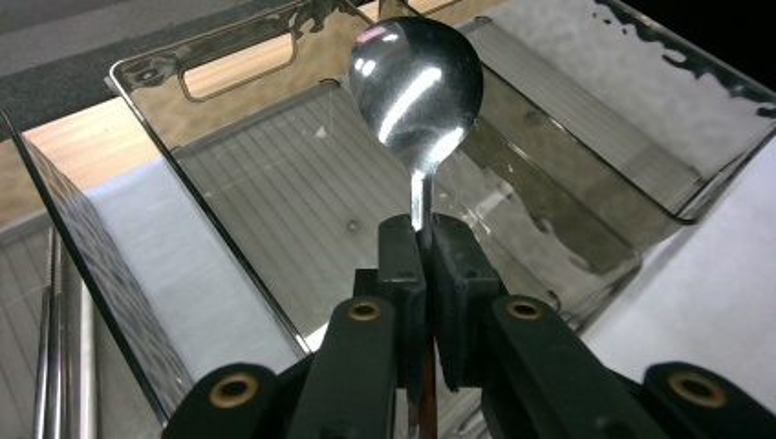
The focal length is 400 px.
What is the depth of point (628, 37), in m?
0.315
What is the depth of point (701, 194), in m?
0.257
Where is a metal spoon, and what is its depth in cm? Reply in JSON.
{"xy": [416, 68], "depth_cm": 9.0}
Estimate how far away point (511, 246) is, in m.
0.266
